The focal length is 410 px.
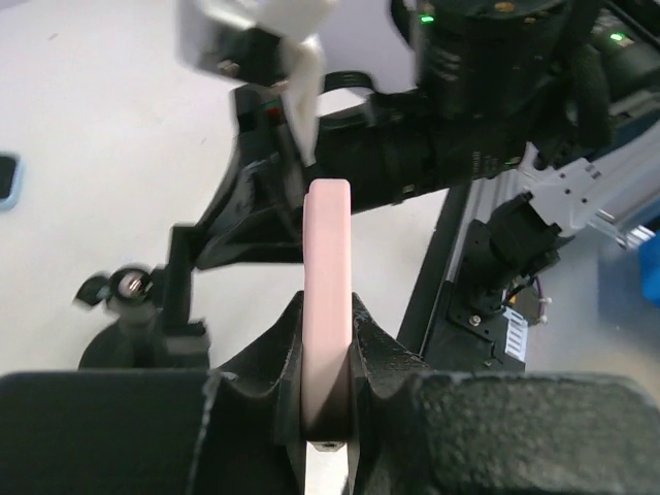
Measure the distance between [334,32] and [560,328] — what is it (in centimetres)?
61.1

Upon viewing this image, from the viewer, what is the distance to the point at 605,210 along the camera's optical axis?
0.723 metres

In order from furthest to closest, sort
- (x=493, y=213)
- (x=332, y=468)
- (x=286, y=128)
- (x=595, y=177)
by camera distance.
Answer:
(x=493, y=213), (x=595, y=177), (x=332, y=468), (x=286, y=128)

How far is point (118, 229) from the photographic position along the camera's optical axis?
0.443 m

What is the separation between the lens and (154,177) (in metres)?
0.495

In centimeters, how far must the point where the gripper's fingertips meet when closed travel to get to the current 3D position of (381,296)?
36.3

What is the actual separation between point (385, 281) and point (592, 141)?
340mm

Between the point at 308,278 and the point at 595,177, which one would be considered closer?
the point at 308,278

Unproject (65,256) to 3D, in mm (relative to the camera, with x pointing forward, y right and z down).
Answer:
(408, -272, 2)

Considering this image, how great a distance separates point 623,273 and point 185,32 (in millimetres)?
779

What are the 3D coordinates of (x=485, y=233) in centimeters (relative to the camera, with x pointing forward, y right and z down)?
(61.0, 23.1, -3.1)

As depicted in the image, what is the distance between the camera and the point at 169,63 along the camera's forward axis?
24.58 inches

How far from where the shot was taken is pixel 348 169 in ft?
0.671

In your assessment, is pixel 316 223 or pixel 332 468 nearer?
pixel 316 223

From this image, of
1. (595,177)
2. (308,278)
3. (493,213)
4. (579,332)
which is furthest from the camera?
(579,332)

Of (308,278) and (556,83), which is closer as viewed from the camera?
(308,278)

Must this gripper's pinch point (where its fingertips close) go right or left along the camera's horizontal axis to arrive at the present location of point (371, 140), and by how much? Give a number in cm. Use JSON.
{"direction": "right", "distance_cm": 2.1}

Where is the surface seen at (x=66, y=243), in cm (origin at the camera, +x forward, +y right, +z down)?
(41.5, -27.6, -1.1)

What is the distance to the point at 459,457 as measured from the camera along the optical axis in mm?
30

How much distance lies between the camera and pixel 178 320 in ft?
0.721

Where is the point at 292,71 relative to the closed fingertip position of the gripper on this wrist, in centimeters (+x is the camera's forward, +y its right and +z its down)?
(0.4, -1.4, -8.7)

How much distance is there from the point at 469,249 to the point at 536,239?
5.06 inches

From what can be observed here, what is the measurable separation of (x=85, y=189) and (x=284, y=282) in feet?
0.820

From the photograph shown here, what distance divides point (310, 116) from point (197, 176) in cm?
38.5

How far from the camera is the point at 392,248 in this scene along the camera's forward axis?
556mm

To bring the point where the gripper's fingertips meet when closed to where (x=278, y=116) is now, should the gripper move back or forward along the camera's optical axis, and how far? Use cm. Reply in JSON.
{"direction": "forward", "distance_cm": 3.8}

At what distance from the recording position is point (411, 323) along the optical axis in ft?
1.637
